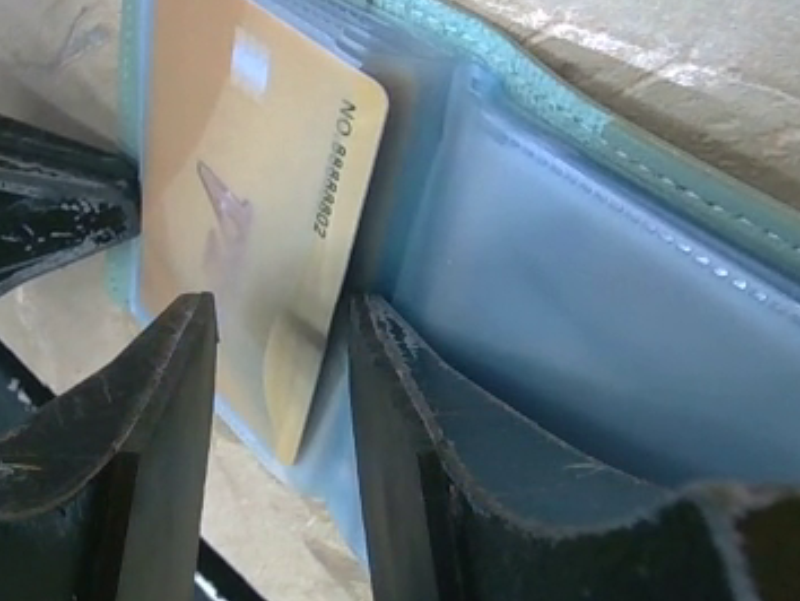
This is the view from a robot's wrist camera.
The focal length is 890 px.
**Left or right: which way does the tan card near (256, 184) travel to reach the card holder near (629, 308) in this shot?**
Right

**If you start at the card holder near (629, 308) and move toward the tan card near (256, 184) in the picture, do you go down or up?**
Up

